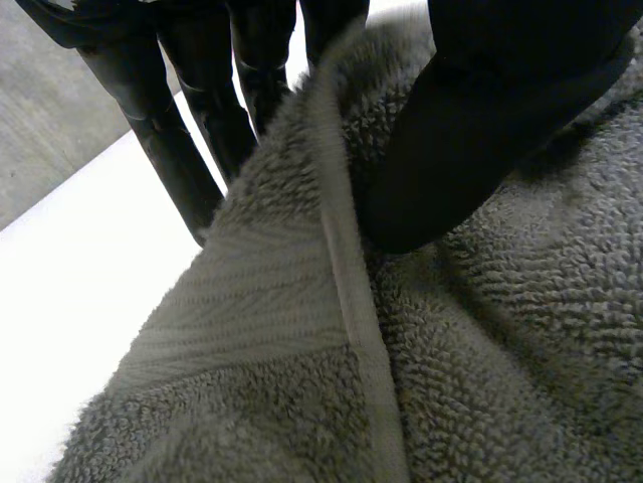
Checking: how far is the point at (141,222) from my camera right now?
A) 1311 millimetres
B) 174 millimetres
C) 341 millimetres
D) 669 millimetres
-> C)
Checking: how far is the point at (89,294) from my camera right now?
A) 289 millimetres
B) 178 millimetres
C) 470 millimetres
-> A)
Checking: how far is the point at (73,335) from my camera right now?
A) 110 millimetres
B) 262 millimetres
C) 170 millimetres
-> B)
Checking: how far is the point at (109,168) from my camera right now?
A) 260 millimetres
B) 448 millimetres
C) 151 millimetres
D) 88 millimetres
-> B)
Checking: how far is the point at (1,185) from my camera right now?
A) 250 millimetres
B) 435 millimetres
-> B)
